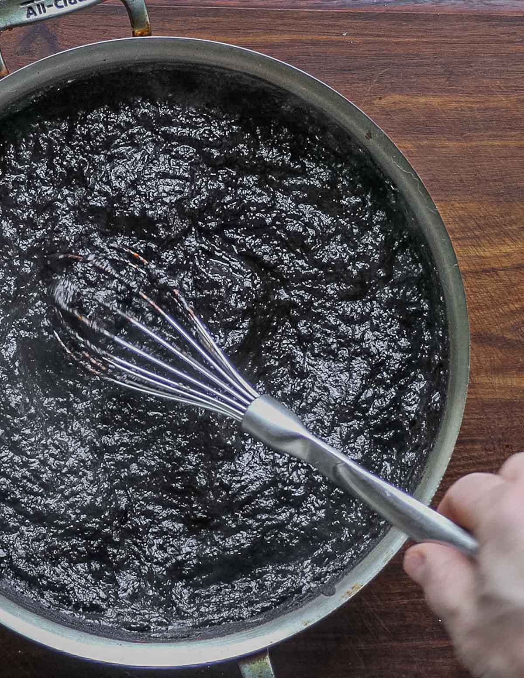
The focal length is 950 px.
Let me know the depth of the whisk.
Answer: 0.520 meters.
